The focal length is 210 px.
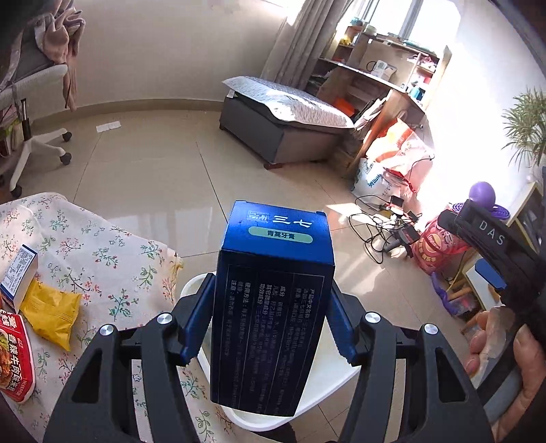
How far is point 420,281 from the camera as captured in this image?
0.828 metres

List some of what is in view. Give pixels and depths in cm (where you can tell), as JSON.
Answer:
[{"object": "red packet", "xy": [14, 358]}, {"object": "blue box", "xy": [273, 300], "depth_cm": 9.4}]

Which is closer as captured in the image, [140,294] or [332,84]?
[140,294]

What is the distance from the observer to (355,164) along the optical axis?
3.955 ft

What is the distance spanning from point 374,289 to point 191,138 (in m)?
1.165

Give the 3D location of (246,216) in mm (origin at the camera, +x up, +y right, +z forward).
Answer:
(5, -12, 117)

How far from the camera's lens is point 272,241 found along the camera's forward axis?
0.102 m

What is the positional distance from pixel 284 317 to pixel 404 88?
1.616 meters

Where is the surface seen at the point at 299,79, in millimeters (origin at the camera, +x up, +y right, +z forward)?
(1130, 239, 1331)

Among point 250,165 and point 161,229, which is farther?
point 250,165

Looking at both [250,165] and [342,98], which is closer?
[250,165]

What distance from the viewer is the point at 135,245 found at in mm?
264

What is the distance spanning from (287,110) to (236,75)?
943 mm

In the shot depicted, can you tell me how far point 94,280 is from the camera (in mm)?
196

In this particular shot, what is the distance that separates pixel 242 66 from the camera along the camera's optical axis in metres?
1.297

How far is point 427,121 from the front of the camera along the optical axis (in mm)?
923

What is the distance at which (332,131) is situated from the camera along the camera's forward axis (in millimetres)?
1081

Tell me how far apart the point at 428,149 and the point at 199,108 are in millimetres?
1646
